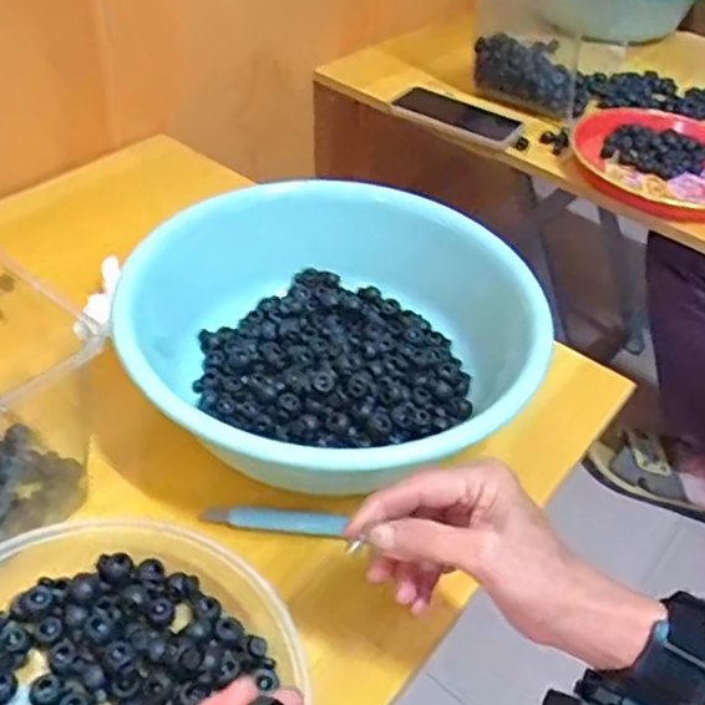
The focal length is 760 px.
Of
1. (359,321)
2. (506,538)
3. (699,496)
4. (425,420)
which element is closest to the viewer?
(506,538)

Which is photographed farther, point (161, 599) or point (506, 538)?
point (161, 599)

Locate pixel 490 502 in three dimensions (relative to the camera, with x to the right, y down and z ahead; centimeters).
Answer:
(6.7, 7.3, 37.4)

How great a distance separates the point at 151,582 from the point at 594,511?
89.7 centimetres

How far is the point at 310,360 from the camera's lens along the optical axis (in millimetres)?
584

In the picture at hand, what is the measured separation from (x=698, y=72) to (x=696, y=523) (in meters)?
0.668

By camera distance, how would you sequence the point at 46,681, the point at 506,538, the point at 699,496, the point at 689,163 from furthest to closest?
the point at 699,496, the point at 689,163, the point at 46,681, the point at 506,538

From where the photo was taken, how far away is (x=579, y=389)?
645 mm

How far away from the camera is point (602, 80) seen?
1.003m

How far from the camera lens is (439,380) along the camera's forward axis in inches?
22.74

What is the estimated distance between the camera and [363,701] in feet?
1.461

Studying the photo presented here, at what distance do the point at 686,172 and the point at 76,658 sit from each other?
80.2 centimetres

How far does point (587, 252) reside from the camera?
134.6 cm

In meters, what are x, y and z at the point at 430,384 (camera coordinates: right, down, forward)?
(0.059, 0.024, 0.575)

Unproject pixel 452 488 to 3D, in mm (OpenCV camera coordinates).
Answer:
(50, 68, 381)

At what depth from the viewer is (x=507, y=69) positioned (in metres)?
0.960

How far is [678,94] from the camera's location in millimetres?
1005

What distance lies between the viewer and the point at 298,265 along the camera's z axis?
2.182 feet

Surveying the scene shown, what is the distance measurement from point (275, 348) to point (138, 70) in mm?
473

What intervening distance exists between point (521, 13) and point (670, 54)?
0.760ft

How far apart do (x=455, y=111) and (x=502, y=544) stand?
2.342 feet

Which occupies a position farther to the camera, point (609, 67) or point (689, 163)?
point (609, 67)
